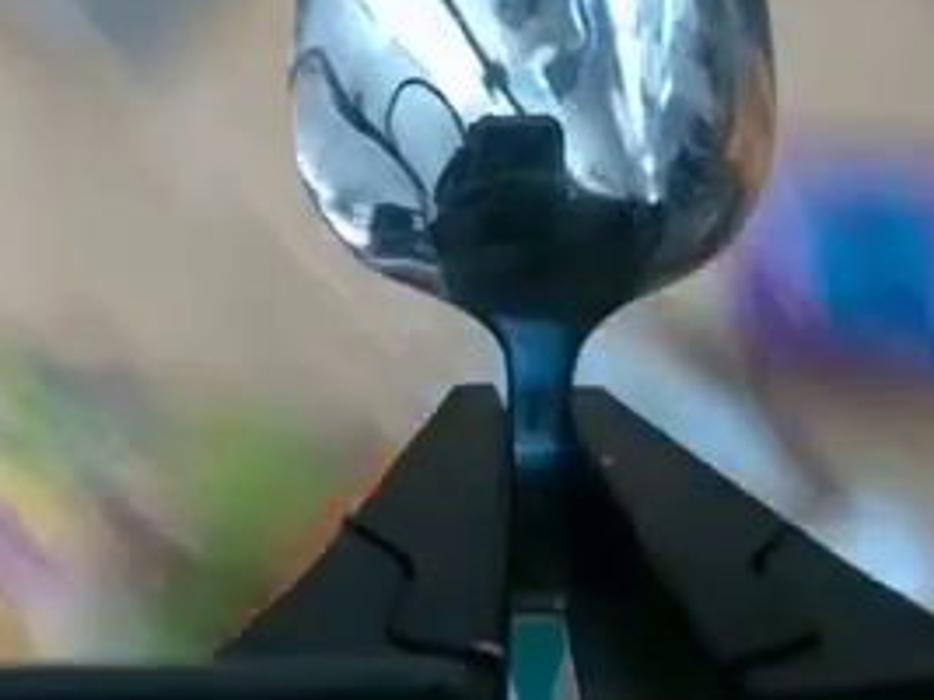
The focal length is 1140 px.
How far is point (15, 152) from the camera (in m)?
0.461
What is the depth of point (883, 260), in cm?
22.6
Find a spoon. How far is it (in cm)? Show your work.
Location: (529, 40)
Edges: (302, 178), (760, 178)
Size in pixels = 760 - 302 = 458 px
Real size: about 3.9 cm
Depth = focal length * real size / size in pixels = 1140 * 3.9 / 458 = 9.7 cm
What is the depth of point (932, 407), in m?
0.252
